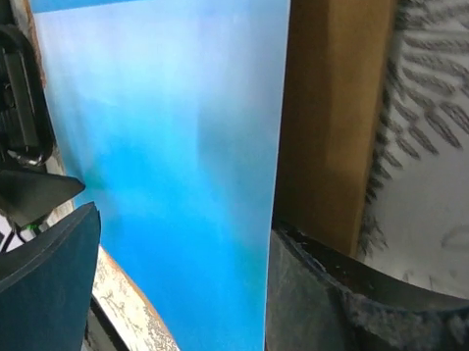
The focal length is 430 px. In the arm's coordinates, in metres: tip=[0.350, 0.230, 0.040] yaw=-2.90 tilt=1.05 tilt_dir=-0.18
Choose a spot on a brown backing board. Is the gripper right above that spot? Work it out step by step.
Brown backing board: at (338, 66)
Spot straight below the gripper: (248, 182)
Error right in the picture ≈ 0.031 m
Error up in the picture ≈ 0.054 m
Picture right, in the arm's axes = (cos(yaw), sin(yaw)) = (cos(-2.90), sin(-2.90)) = (-0.971, -0.239)
Picture up, in the arm's axes = (-sin(yaw), cos(yaw)) = (0.239, -0.971)
Move = error right * picture right + error up * picture up = 0.031 * (-0.971, -0.239) + 0.054 * (0.239, -0.971) = (-0.017, -0.060) m
Target = tip + move = (0.350, 0.230) + (-0.017, -0.060) = (0.333, 0.170) m
Length of the move = sqrt((-0.017)^2 + (-0.060)^2) = 0.062 m
Lined up (within 0.02 m)? 0.062 >= 0.02, so no
